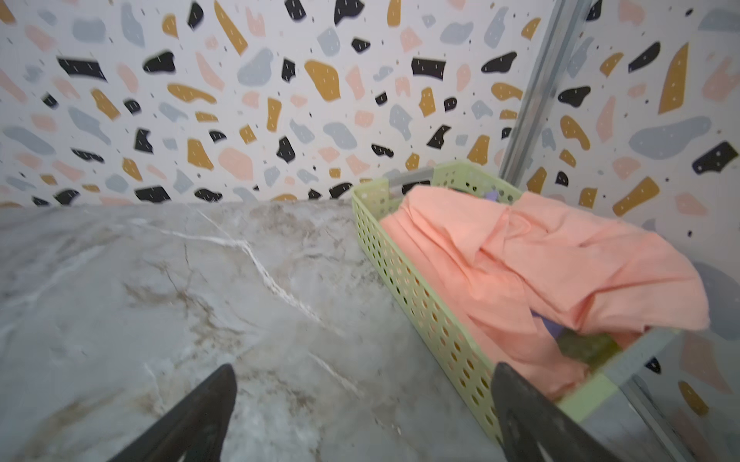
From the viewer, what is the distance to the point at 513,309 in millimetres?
253

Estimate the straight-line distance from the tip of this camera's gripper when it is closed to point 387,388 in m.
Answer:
0.172

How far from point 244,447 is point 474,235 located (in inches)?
10.57

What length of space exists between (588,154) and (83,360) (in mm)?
625

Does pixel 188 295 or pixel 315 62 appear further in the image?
pixel 315 62

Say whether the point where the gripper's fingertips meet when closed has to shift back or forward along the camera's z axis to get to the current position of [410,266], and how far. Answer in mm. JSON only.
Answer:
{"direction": "forward", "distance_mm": 149}

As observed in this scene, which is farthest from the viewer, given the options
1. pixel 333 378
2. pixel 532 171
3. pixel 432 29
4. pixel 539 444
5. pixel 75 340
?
pixel 532 171

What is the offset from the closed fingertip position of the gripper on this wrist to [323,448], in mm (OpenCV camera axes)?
(-32, 114, 113)

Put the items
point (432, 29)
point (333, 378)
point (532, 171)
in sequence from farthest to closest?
point (532, 171) > point (432, 29) > point (333, 378)

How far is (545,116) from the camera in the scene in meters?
0.413

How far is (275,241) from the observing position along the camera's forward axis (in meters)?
0.391

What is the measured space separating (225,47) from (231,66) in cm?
2.2

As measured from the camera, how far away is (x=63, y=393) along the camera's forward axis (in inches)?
9.25

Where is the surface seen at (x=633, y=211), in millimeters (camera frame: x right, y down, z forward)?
(310, -18, 300)

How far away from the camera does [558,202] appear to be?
12.00 inches

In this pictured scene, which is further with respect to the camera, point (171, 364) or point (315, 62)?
point (315, 62)

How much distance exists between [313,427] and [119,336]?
0.231 metres

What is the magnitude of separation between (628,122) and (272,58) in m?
0.460

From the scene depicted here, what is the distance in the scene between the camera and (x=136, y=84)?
384mm

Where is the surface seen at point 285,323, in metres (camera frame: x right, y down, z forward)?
(-0.089, 0.099, 0.289)

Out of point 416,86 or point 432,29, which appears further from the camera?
point 416,86

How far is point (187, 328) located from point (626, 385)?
17.61 inches

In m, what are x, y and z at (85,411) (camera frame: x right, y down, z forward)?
(-0.242, 0.148, 0.224)

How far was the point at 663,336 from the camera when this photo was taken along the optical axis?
193 mm

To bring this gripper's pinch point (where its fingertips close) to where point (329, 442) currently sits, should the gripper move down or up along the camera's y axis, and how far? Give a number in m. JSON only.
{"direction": "down", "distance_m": 0.112}

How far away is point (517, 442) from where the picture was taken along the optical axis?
81 millimetres

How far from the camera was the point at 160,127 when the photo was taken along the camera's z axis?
1.377ft
